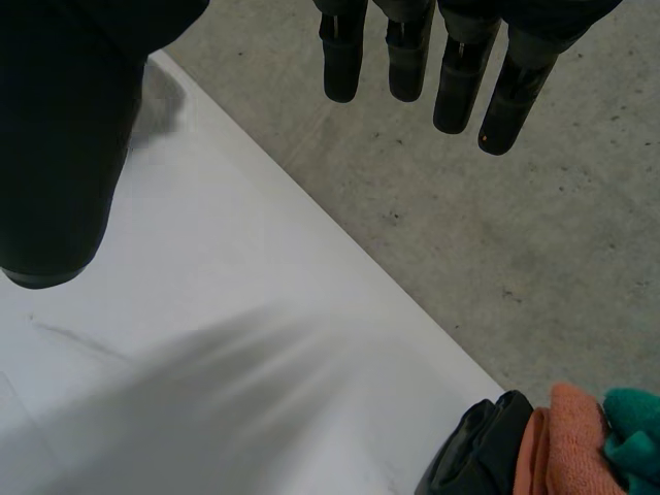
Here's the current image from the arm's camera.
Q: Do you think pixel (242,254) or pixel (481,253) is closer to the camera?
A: Pixel (242,254) is nearer the lens.
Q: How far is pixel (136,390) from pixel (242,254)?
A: ~18.7cm
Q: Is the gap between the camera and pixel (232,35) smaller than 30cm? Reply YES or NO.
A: NO
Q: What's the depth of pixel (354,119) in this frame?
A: Maybe 67.0cm.
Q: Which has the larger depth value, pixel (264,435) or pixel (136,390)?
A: Pixel (264,435), by depth.
